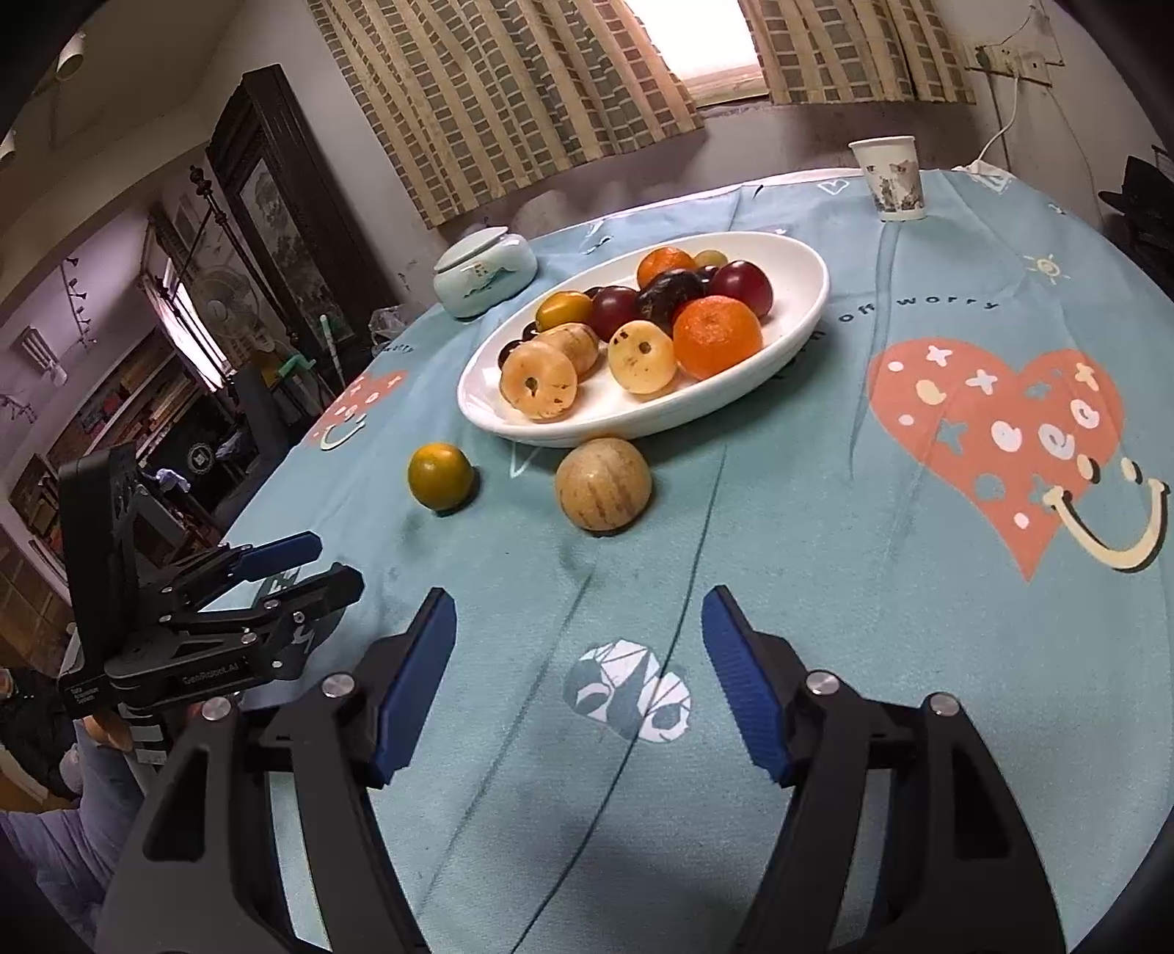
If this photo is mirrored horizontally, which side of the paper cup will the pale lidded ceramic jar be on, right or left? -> Right
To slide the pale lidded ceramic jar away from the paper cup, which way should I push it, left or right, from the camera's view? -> Left
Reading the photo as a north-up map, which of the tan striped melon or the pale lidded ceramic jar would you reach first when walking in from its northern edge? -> The pale lidded ceramic jar
